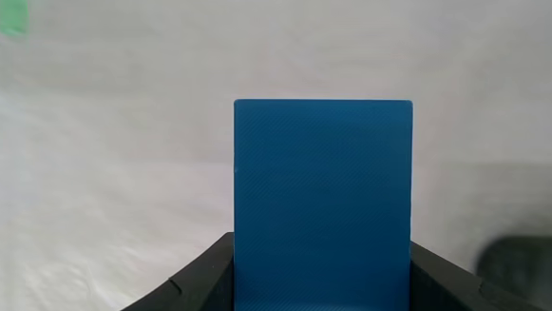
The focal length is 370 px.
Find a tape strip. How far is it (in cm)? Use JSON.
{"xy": [322, 165], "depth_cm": 8.6}
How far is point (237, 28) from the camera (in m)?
0.224
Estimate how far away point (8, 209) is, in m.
0.227
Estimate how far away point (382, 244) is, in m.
0.085
